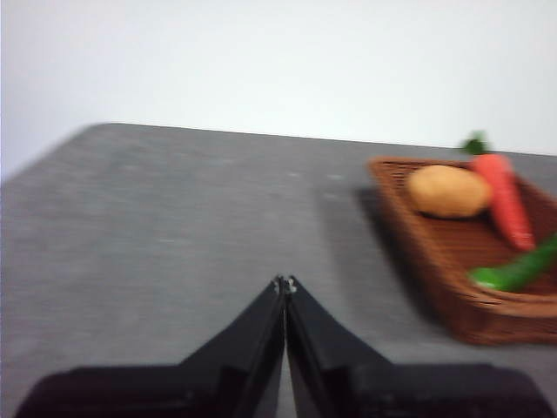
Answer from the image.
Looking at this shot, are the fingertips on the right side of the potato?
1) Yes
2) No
2) No
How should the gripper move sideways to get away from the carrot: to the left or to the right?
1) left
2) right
1) left
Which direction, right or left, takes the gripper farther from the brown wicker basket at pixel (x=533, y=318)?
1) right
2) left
2) left
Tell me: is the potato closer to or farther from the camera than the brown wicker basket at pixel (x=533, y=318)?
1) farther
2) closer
1) farther
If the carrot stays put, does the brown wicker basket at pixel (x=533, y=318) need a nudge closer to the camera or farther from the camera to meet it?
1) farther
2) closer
1) farther
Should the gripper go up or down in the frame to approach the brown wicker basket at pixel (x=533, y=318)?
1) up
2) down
2) down
